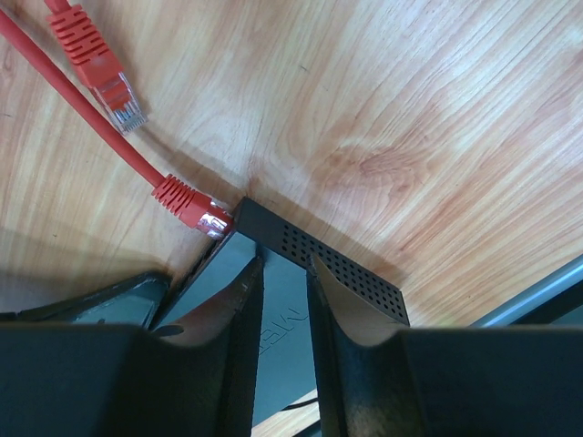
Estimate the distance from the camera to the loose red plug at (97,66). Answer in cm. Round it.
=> 12
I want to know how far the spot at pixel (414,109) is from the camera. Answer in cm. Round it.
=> 13
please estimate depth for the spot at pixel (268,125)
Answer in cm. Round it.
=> 14
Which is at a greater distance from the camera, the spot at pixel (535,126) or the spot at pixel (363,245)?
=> spot at pixel (363,245)
